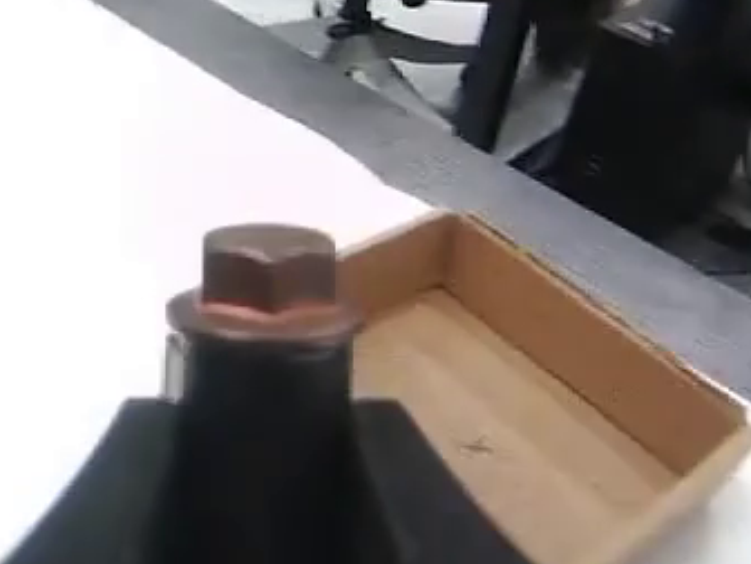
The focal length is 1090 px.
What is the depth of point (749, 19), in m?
1.782
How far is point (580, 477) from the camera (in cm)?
41.5
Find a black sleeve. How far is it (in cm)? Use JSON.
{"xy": [258, 473], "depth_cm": 10.5}
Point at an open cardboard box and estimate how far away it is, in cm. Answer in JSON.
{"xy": [533, 403], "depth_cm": 44.4}
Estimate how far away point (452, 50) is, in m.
2.069
